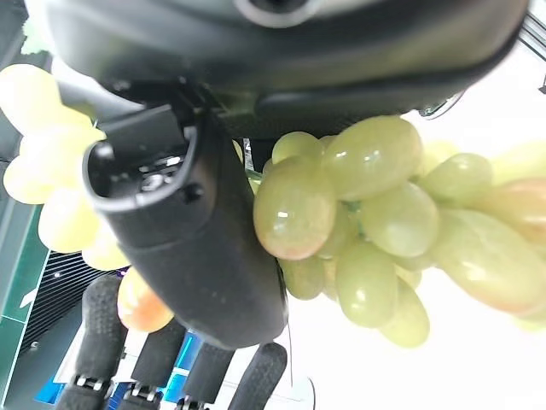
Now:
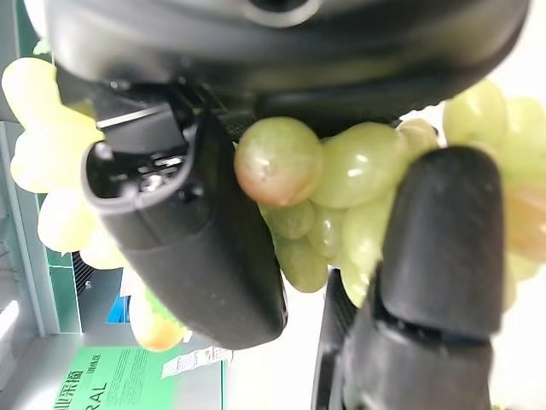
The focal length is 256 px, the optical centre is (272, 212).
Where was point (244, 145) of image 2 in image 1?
moved
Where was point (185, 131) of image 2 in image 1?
moved
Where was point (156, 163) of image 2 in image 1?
moved
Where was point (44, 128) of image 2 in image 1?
moved
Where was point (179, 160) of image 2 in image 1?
moved
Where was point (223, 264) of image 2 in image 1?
on the gripper
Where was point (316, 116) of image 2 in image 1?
on the gripper
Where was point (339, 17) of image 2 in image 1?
on the gripper
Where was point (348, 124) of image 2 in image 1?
on the gripper
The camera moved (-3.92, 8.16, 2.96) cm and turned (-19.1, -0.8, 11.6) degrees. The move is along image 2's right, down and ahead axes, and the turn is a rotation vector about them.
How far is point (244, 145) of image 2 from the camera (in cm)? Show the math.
In image 1: it moved, so can't triangulate
Depth ≈ 6.1 cm
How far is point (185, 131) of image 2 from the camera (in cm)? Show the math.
In image 1: it moved, so can't triangulate
Depth ≈ 5.7 cm
